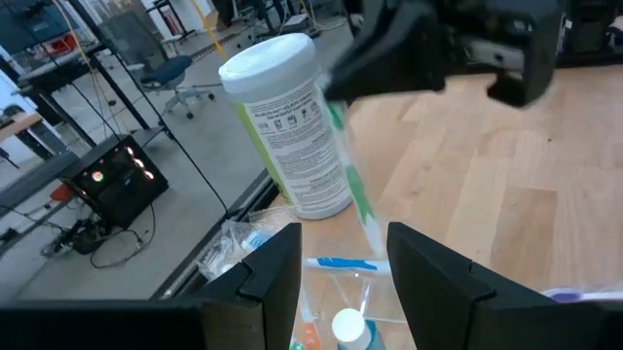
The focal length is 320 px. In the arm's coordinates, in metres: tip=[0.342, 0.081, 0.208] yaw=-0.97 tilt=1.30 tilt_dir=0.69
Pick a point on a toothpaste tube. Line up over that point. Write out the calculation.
Toothpaste tube: at (351, 329)
Where the gripper would land: below the picture
Error right in the picture ≈ -0.021 m
Error up in the picture ≈ 0.031 m
Picture right, in the arm's axes = (cos(yaw), sin(yaw)) = (cos(-0.97), sin(-0.97)) = (0.565, -0.825)
Picture up, in the arm's axes = (-sin(yaw), cos(yaw)) = (0.825, 0.565)
Move = error right · picture right + error up · picture up = -0.021 · (0.565, -0.825) + 0.031 · (0.825, 0.565) = (0.014, 0.035) m
Target = tip + move = (0.342, 0.081) + (0.014, 0.035) = (0.356, 0.116) m
Length of the move = √(0.014² + 0.035²) = 0.038 m
Lined up before moving (within 0.02 m)? 0.038 ≥ 0.02, so no
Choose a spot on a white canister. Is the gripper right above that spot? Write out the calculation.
White canister: at (291, 126)
Where the gripper would land: below the picture
Error right in the picture ≈ -0.054 m
Error up in the picture ≈ 0.222 m
Picture right, in the arm's axes = (cos(yaw), sin(yaw)) = (cos(-0.97), sin(-0.97)) = (0.565, -0.825)
Picture up, in the arm's axes = (-sin(yaw), cos(yaw)) = (0.825, 0.565)
Move = error right · picture right + error up · picture up = -0.054 · (0.565, -0.825) + 0.222 · (0.825, 0.565) = (0.153, 0.170) m
Target = tip + move = (0.342, 0.081) + (0.153, 0.170) = (0.495, 0.251) m
Length of the move = √(0.153² + 0.170²) = 0.229 m
Lined up (within 0.02 m)? 0.229 ≥ 0.02, so no
